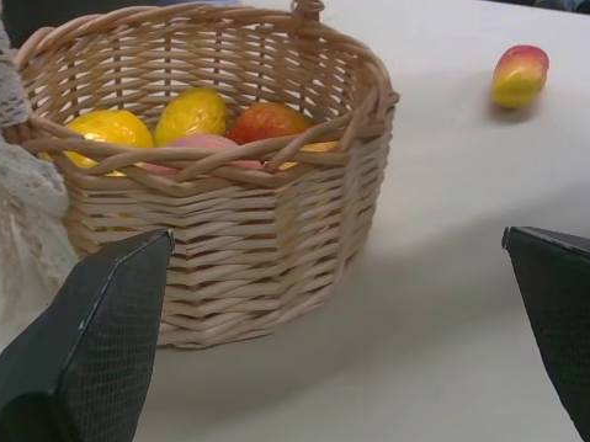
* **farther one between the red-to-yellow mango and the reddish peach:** The red-to-yellow mango
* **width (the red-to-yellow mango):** 0.04 metres
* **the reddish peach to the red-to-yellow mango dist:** 0.25 metres
